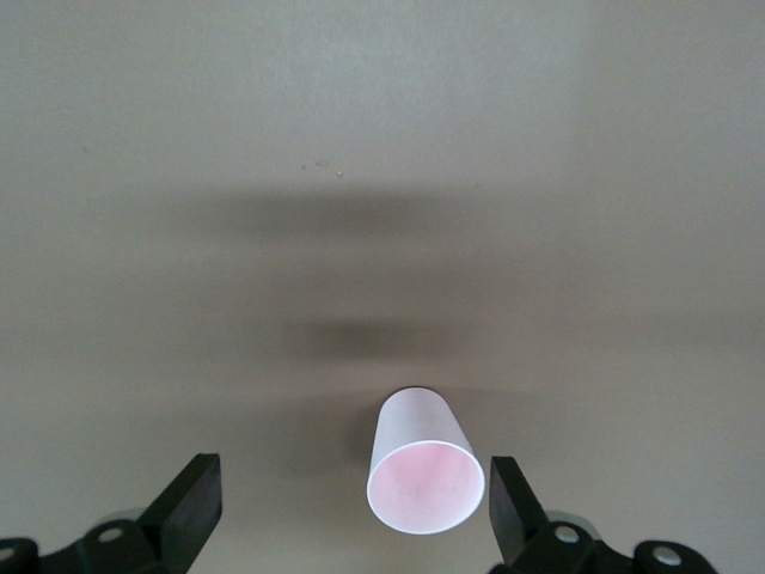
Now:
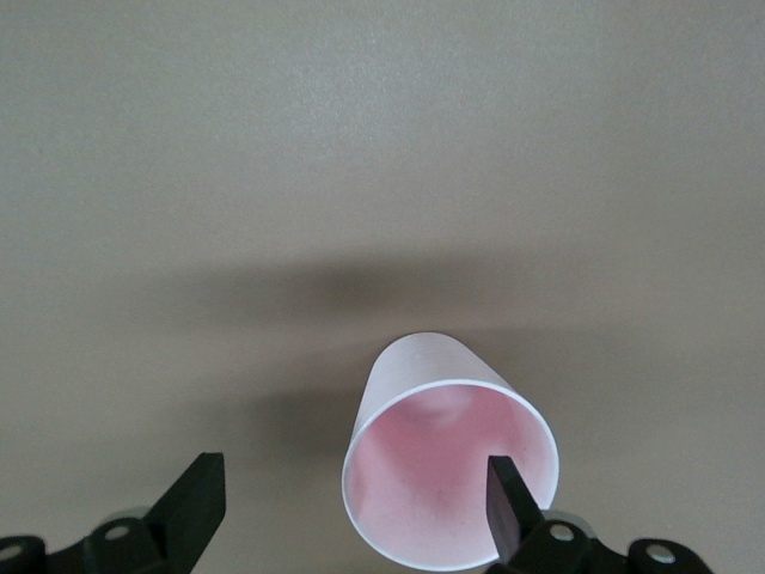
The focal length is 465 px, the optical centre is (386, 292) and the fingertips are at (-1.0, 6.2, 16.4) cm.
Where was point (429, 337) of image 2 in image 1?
[422, 395]
